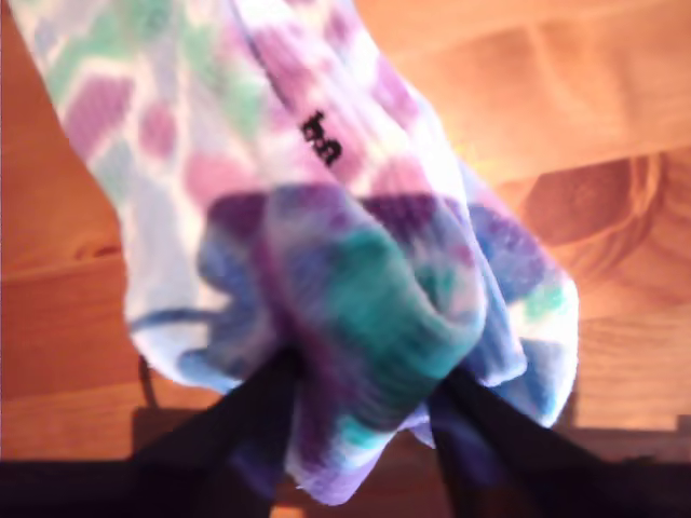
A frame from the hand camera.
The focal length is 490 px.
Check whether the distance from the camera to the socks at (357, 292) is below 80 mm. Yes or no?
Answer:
No
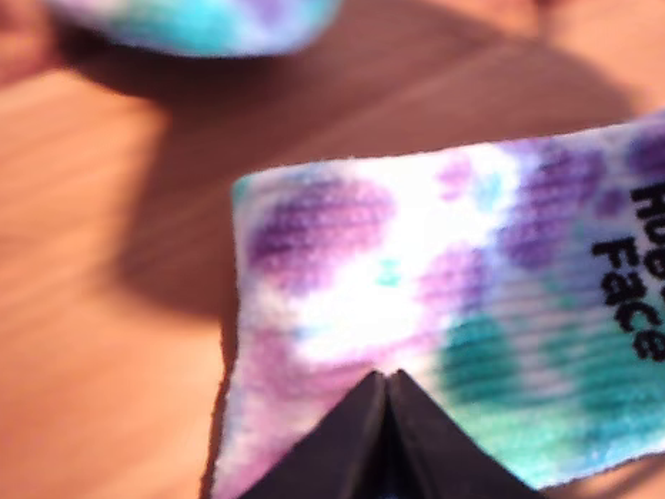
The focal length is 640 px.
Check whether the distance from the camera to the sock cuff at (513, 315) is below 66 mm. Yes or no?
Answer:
No
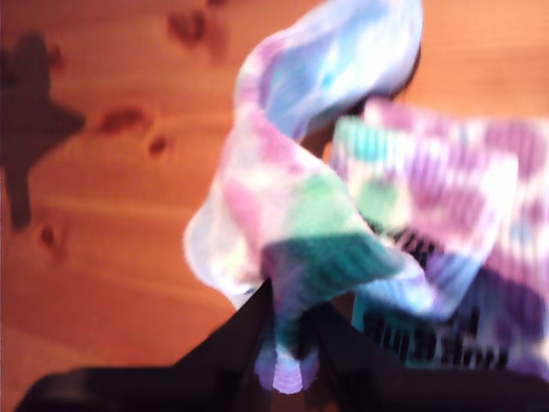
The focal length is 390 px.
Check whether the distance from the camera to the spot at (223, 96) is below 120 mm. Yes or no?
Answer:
No
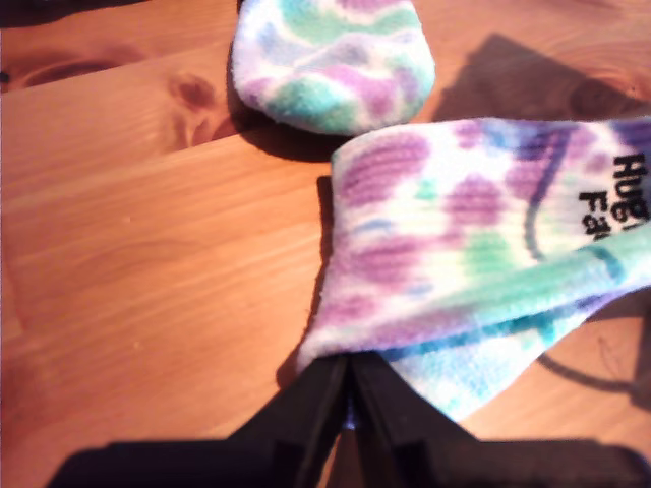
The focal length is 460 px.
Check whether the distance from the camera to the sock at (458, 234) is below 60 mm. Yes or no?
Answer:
No
